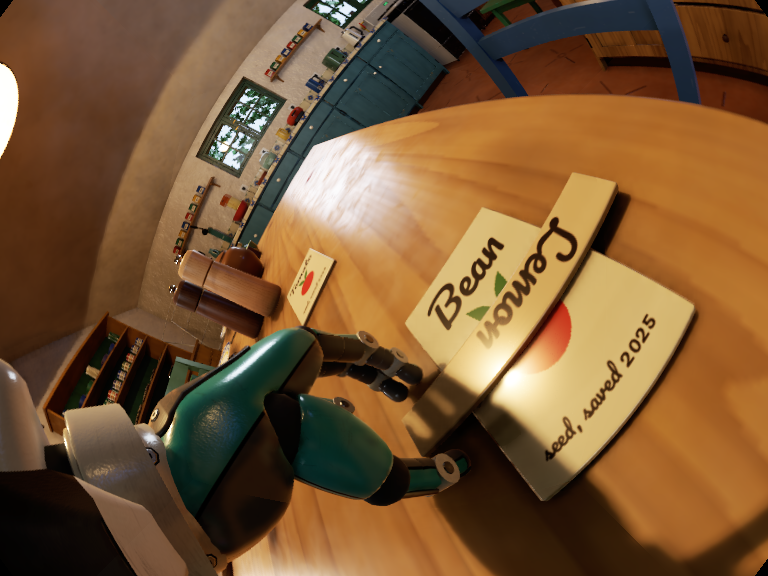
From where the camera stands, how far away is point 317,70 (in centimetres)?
235.9

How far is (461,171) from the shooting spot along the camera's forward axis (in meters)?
0.17

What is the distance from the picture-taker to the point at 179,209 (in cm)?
247.6

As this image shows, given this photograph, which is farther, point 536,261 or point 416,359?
point 416,359

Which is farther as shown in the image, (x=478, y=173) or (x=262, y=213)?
(x=262, y=213)

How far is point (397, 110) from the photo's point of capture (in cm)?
233.4

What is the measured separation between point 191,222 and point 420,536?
3274mm

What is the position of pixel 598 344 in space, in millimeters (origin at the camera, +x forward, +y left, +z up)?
(68, -65, -17)

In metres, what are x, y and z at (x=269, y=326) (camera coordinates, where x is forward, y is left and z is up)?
(0.411, 0.177, -0.060)

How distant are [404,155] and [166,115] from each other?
2.82m

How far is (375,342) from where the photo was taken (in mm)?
113

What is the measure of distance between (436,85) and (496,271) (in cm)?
311.3

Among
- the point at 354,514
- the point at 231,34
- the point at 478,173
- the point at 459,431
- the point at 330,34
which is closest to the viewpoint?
the point at 459,431

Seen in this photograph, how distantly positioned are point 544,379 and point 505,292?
0.119 ft

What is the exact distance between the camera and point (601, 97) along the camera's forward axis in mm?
92

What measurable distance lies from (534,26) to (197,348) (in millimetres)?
3183

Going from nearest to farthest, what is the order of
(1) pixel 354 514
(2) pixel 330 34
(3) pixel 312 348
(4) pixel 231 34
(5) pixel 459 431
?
(3) pixel 312 348
(5) pixel 459 431
(1) pixel 354 514
(4) pixel 231 34
(2) pixel 330 34

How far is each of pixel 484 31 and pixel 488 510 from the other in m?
3.74

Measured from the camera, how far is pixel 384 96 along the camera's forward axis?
2.23 metres

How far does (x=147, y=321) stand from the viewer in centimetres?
264.0

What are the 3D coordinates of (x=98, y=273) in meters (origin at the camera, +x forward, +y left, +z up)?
(1.799, 2.859, 0.145)

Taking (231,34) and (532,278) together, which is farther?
(231,34)

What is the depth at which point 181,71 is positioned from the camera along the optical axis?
1474 mm
